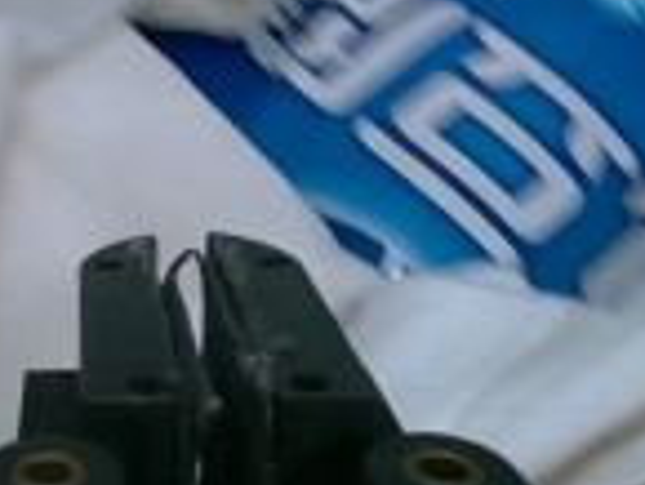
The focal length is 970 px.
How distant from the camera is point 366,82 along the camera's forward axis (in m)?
0.183

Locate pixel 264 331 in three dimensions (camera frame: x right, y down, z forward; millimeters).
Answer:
(-5, 8, 88)

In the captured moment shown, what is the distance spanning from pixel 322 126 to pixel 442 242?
0.098 feet

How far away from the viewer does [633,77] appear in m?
0.190

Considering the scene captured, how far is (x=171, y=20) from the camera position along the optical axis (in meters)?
0.187

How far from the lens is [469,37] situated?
189mm

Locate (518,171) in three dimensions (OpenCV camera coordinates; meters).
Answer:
(0.032, -0.012, 0.178)

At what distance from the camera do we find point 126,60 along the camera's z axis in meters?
0.183

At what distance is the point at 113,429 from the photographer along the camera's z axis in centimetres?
7.6

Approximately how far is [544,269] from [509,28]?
0.048m

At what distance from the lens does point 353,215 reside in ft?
0.561

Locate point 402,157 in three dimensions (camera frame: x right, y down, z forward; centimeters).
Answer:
(1.3, -1.5, 17.6)

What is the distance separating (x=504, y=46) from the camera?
0.189m

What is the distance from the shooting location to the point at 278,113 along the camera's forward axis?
179mm

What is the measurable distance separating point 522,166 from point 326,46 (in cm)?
4.1
